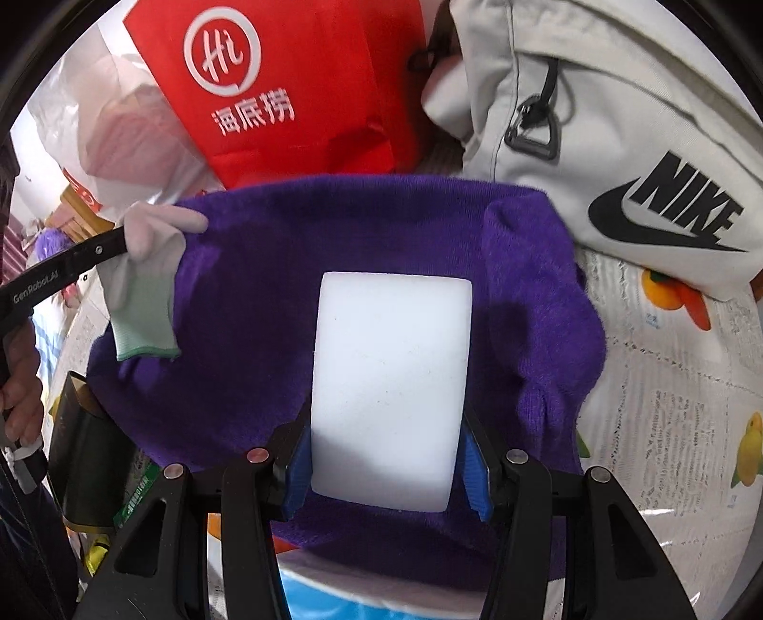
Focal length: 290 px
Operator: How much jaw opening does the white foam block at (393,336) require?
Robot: Somewhere near 4.9 cm.
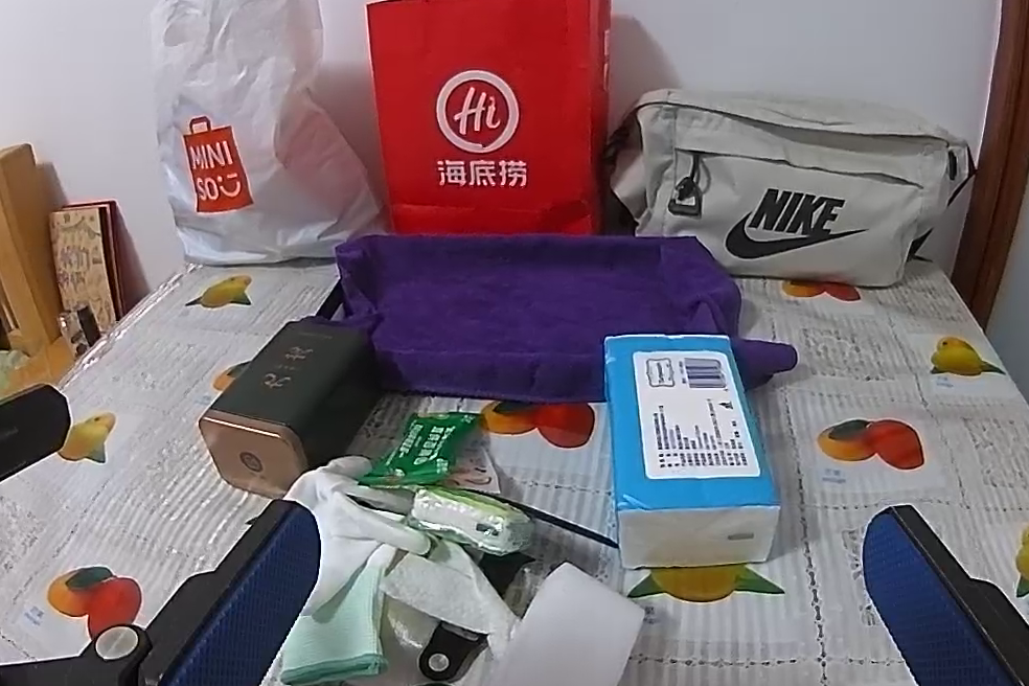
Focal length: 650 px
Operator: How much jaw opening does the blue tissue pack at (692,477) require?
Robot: Somewhere near 8.8 cm.
